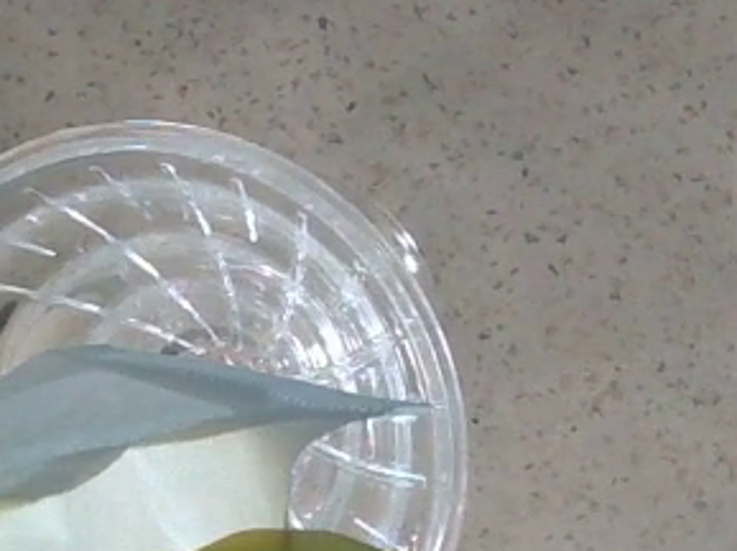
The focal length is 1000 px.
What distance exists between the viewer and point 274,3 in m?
0.33

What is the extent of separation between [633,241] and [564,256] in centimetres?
2.2

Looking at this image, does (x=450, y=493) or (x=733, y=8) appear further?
(x=733, y=8)

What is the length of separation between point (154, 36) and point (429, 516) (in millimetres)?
222

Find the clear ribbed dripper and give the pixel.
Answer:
(159, 279)

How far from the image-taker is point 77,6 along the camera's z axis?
0.33 m

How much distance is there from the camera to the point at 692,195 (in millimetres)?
323

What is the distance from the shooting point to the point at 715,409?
32.5 cm

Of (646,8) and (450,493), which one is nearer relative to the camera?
(450,493)

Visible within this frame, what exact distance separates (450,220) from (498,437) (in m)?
0.07

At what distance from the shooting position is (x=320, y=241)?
167 mm

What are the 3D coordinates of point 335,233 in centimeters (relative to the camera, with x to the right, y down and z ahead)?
(-0.6, -0.7, 16.1)

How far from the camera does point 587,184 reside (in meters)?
0.32

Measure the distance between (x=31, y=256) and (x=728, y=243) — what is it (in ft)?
0.74

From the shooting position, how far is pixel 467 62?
325 millimetres

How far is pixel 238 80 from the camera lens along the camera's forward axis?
0.33 metres

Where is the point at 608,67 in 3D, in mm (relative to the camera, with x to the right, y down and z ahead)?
(76, -66, 322)

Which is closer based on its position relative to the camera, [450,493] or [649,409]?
[450,493]
